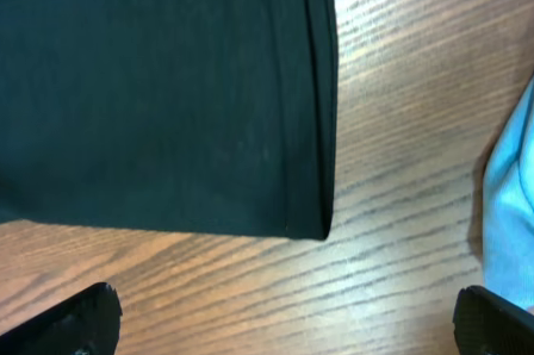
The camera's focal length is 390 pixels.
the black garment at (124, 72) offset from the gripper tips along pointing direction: 6 inches
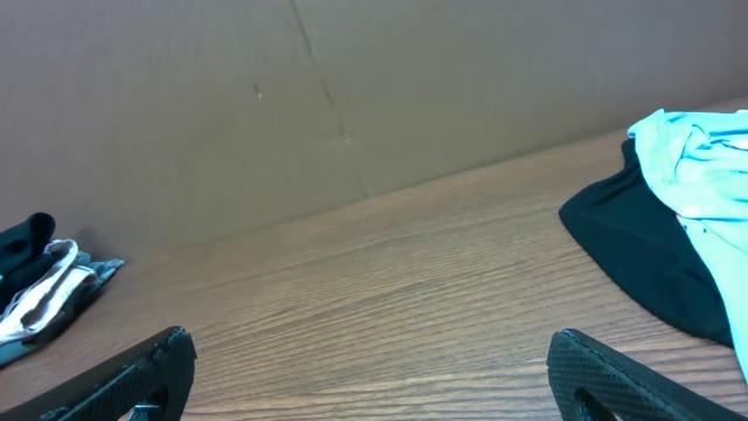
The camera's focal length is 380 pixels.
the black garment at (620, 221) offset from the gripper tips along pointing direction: 10 inches
